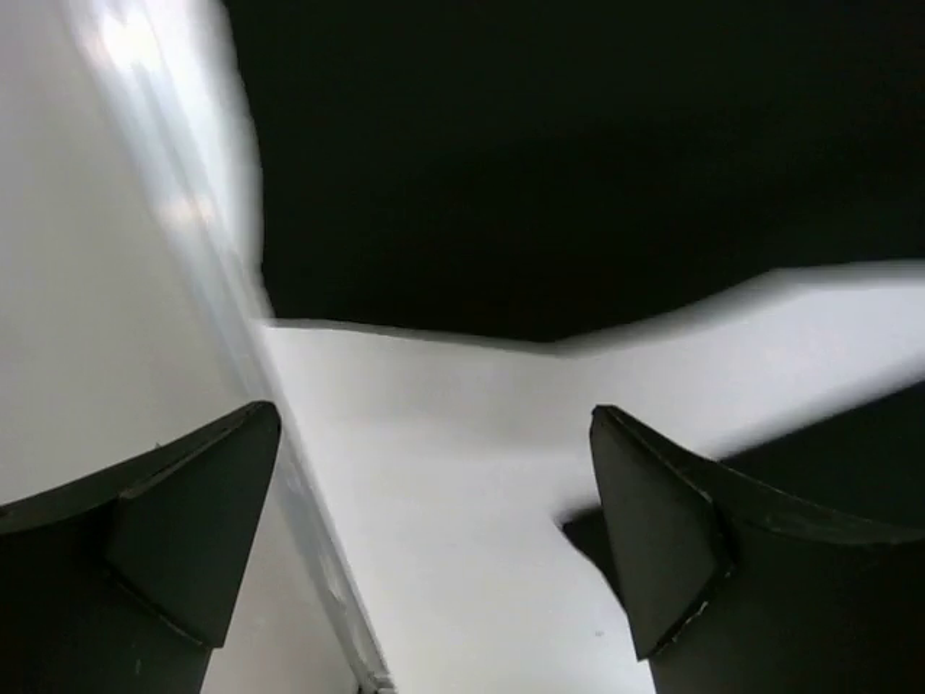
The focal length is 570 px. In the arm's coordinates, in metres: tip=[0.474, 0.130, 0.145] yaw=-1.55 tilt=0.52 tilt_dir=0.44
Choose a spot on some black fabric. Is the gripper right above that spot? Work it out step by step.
Black fabric: pixel (522, 169)
Going straight down, the gripper lands at: (507, 280)
Offset right in the image ≈ 0.004 m
Offset up in the image ≈ 0.050 m
Image right, in the arm's axes = (cos(yaw), sin(yaw)) = (cos(-1.55), sin(-1.55)) = (0.021, -1.000)
Image up, in the arm's axes = (-sin(yaw), cos(yaw)) = (1.000, 0.021)
Move = offset right · image right + offset up · image up = 0.004 · (0.021, -1.000) + 0.050 · (1.000, 0.021) = (0.050, -0.003) m
New position = tip + move = (0.474, 0.130) + (0.050, -0.003) = (0.524, 0.127) m
Distance to move = √(0.050² + (-0.003)²) = 0.050 m
Lined up (within 0.02 m)? 0.050 ≥ 0.02, so no
